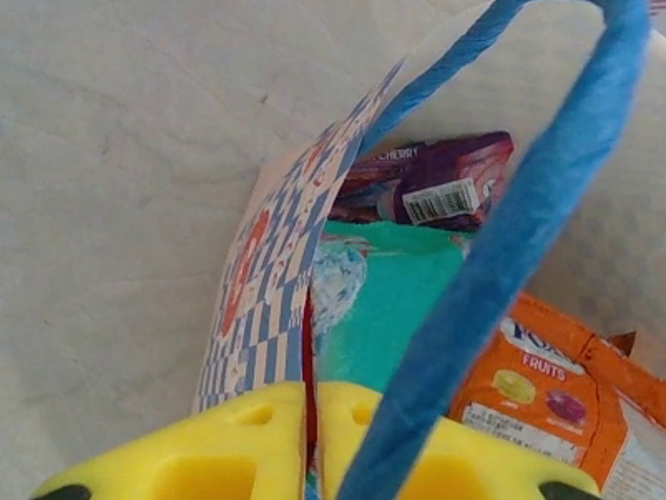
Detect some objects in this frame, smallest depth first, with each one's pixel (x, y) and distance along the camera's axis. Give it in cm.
teal snack package: [372, 284], 26.2 cm
purple snack package: [454, 185], 32.4 cm

